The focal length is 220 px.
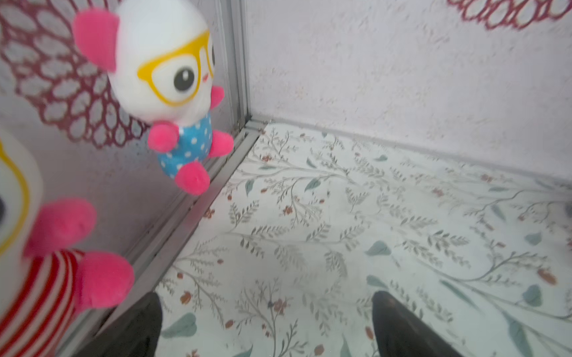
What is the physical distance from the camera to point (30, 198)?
0.11 metres

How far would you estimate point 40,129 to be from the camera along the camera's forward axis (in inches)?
7.04

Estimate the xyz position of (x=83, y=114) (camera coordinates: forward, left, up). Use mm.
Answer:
(208, 200, 59)

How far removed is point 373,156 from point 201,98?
0.943 ft

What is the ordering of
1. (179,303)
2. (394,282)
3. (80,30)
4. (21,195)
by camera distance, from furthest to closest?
1. (394,282)
2. (179,303)
3. (80,30)
4. (21,195)

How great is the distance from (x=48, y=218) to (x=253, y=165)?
265mm

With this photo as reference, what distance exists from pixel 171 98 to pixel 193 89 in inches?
0.95

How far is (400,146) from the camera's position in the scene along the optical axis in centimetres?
41.3

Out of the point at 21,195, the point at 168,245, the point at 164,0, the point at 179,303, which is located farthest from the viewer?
the point at 168,245

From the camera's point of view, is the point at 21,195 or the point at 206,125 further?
the point at 206,125

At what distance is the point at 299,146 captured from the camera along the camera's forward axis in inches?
16.06

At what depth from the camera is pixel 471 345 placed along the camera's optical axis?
209 millimetres

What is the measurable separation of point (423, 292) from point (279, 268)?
0.15 meters

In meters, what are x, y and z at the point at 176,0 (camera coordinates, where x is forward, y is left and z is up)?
(0.200, 0.102, 0.155)

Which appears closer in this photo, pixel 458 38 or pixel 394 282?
pixel 394 282

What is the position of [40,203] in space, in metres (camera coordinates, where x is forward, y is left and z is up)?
(0.119, 0.142, -0.013)

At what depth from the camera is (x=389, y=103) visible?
0.41 metres

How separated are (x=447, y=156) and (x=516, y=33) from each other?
16.8 centimetres

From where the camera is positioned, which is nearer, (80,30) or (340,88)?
(80,30)

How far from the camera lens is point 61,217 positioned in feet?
0.44

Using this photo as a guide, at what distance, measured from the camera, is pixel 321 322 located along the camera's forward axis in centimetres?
21.7

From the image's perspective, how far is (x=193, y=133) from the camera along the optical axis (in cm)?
26.3

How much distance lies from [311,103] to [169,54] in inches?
12.31
